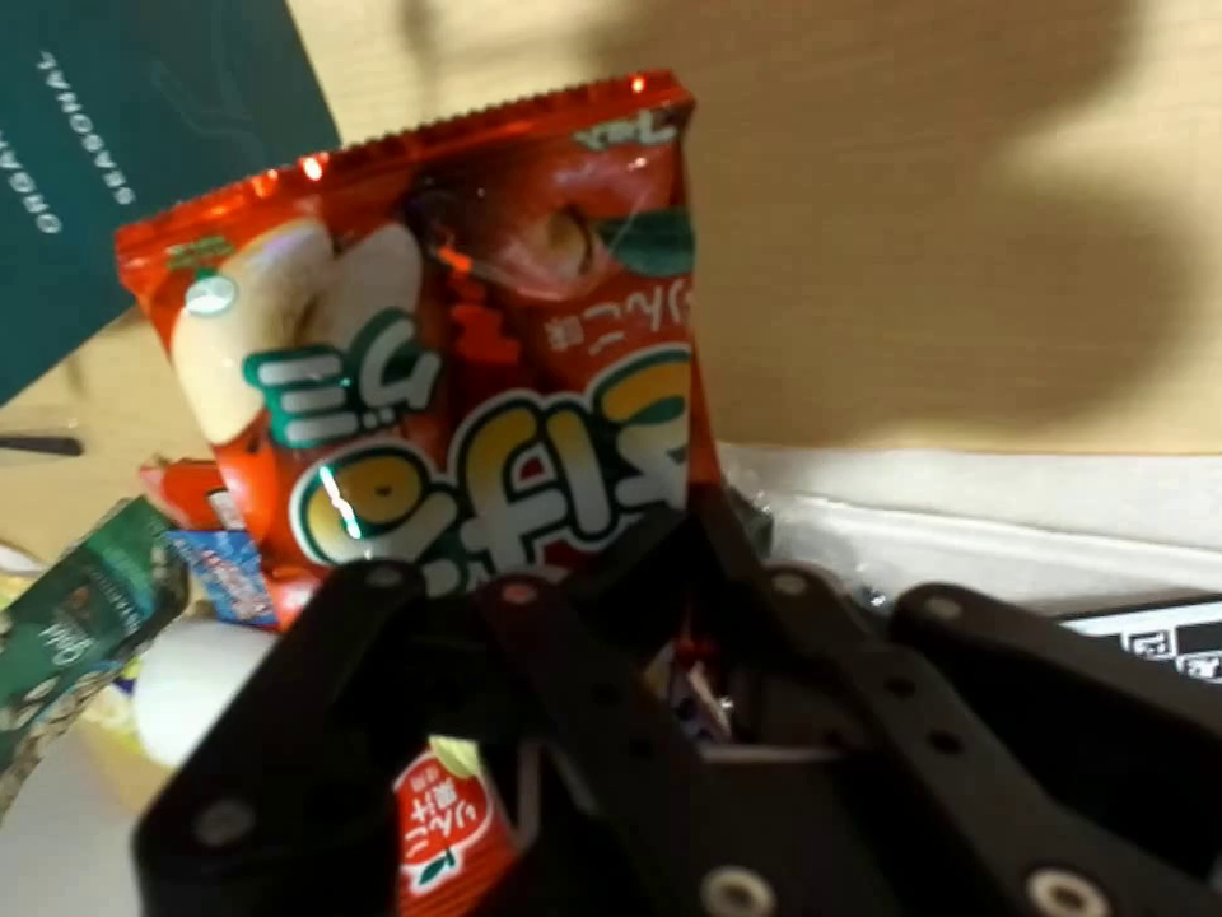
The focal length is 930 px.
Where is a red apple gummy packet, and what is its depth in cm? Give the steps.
Pixel: (419, 297)
Edges: (201, 427), (691, 297)
Apparent size = √((691 − 201)² + (427 − 297)²) = 507 px
Real size ≈ 7.8 cm
Distance from the camera = focal length × real size ÷ apparent size = 930 × 7.8 ÷ 507 = 14.3 cm
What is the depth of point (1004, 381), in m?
0.400
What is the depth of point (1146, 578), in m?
0.427
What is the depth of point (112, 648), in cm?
61.5
